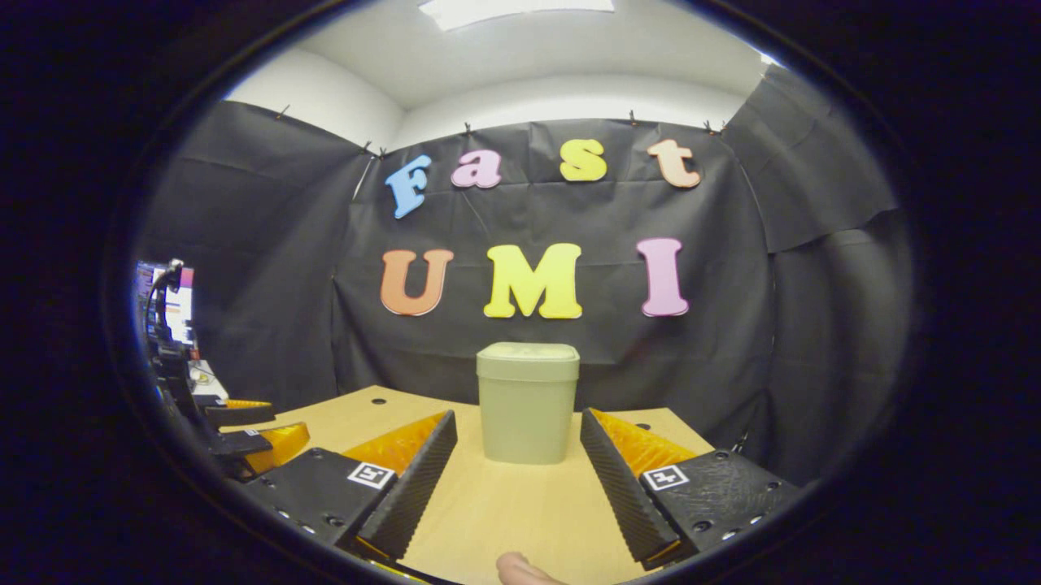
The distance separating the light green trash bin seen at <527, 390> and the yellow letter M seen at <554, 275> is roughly 53.4 cm.
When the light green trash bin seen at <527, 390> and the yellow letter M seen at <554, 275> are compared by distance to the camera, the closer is the light green trash bin.
